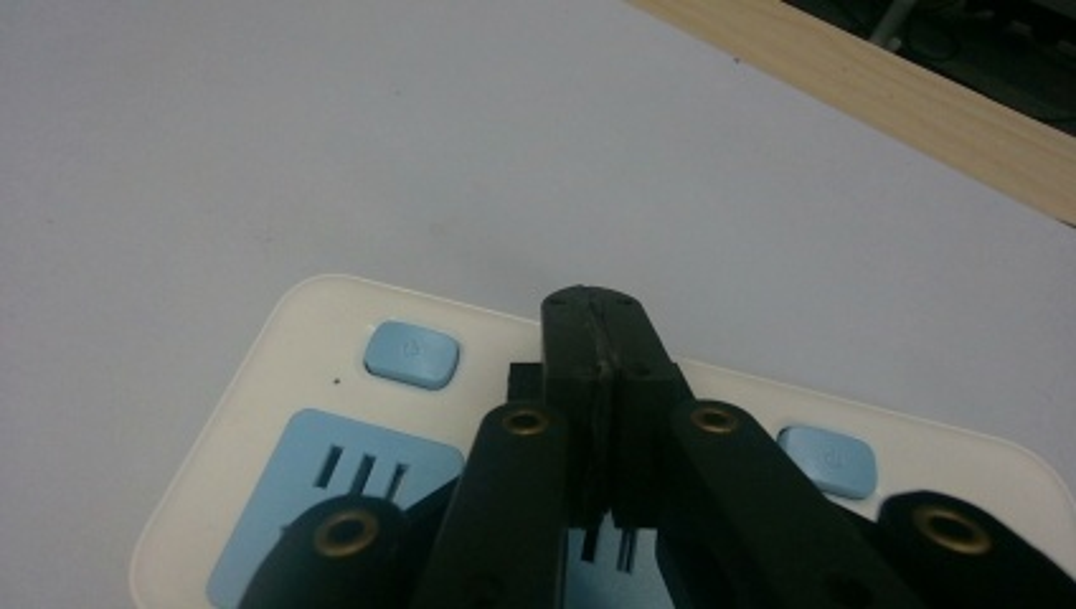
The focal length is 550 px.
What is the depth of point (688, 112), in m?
0.209
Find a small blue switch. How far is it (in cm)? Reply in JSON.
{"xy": [412, 353], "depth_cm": 11.0}
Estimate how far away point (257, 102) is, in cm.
19.4
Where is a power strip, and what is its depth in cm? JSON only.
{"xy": [303, 374], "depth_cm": 10.9}
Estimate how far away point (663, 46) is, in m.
0.231
